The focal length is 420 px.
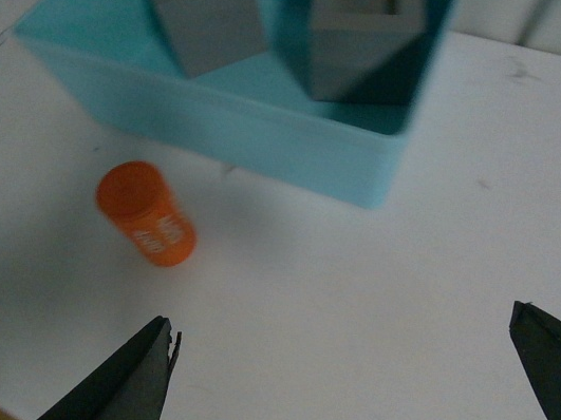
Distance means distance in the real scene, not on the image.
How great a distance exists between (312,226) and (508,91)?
23.3 centimetres

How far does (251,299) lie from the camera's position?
317 millimetres

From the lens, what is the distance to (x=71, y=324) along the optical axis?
0.320 m

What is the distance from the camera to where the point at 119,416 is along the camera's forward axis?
2.95 inches

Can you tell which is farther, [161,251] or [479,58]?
[479,58]

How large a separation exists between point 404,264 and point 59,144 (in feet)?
1.113

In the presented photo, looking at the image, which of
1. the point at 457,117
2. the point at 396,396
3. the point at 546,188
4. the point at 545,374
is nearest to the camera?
the point at 545,374

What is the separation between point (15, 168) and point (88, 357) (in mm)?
209

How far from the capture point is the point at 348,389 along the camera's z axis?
0.914 ft

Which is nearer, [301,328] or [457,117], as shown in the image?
[301,328]

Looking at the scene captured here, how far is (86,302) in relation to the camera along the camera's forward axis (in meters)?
0.328

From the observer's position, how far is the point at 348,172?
0.301 metres

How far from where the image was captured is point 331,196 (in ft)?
1.143

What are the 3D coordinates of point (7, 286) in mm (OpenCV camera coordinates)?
(-221, 62, 341)

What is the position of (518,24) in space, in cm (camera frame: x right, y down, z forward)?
(23.3, -18.2, 41.0)

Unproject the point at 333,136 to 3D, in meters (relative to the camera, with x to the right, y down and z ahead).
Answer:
(0.034, -0.047, 0.269)

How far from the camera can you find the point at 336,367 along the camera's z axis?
11.29 inches

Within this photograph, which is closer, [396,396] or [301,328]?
[396,396]

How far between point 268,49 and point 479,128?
22.4 cm

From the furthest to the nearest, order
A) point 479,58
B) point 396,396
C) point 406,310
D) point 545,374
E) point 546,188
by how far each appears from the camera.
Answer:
point 479,58 → point 546,188 → point 406,310 → point 396,396 → point 545,374

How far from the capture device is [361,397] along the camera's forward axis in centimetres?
27.6

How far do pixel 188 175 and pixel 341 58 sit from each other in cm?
16.5

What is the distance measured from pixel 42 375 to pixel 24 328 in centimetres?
4.2
